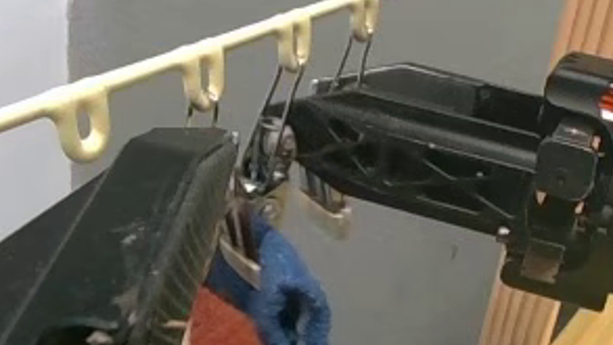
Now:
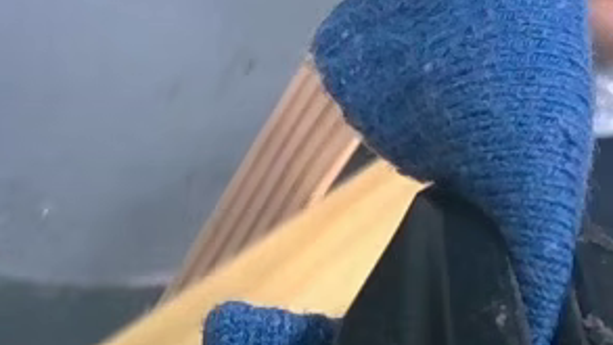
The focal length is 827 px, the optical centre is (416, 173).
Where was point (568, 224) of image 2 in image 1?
moved
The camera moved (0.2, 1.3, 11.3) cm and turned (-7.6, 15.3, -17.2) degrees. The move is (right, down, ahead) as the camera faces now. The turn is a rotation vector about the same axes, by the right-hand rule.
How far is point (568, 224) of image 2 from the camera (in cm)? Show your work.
Same point in image 1: it moved, so can't triangulate
Depth ≈ 7.6 cm
